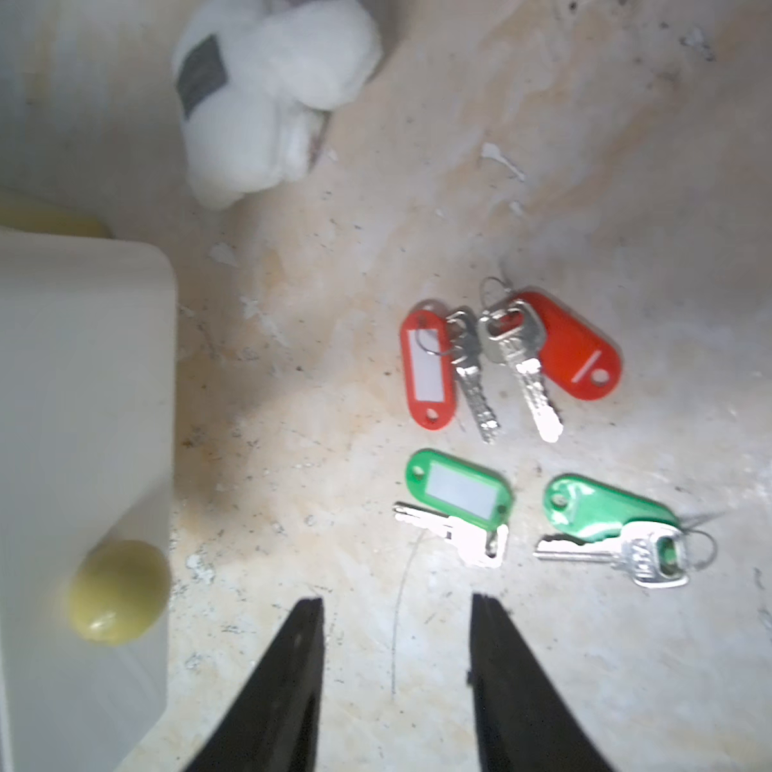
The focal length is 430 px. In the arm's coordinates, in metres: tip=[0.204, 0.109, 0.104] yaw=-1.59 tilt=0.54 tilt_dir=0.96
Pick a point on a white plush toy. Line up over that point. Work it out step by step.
White plush toy: at (272, 62)
Going straight down, the gripper lands at: (491, 467)
Gap right in the image ≈ -0.074 m
Gap up in the image ≈ 0.143 m
Image right, in the arm's axes = (cos(yaw), sin(yaw)) = (cos(-1.59), sin(-1.59)) = (-0.019, -1.000)
Image up, in the arm's axes = (-sin(yaw), cos(yaw)) = (1.000, -0.019)
Move = gap right × image right + gap up × image up = -0.074 × (-0.019, -1.000) + 0.143 × (1.000, -0.019) = (0.144, 0.071) m
New position = tip + move = (0.204, 0.109) + (0.144, 0.071) = (0.348, 0.180) m
Length of the move = √(0.144² + 0.071²) = 0.161 m
Lined up before moving (within 0.02 m)? 0.161 ≥ 0.02, so no
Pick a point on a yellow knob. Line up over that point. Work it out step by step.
Yellow knob: at (122, 583)
Going straight down, the gripper lands at: (491, 467)
Gap right in the image ≈ -0.089 m
Gap up in the image ≈ -0.015 m
Image right, in the arm's axes = (cos(yaw), sin(yaw)) = (cos(-1.59), sin(-1.59)) = (-0.019, -1.000)
Image up, in the arm's axes = (-sin(yaw), cos(yaw)) = (1.000, -0.019)
Move = gap right × image right + gap up × image up = -0.089 × (-0.019, -1.000) + (-0.015) × (1.000, -0.019) = (-0.013, 0.089) m
New position = tip + move = (0.204, 0.109) + (-0.013, 0.089) = (0.191, 0.198) m
Length of the move = √((-0.013)² + 0.089²) = 0.090 m
Lined up before moving (within 0.02 m)? 0.090 ≥ 0.02, so no
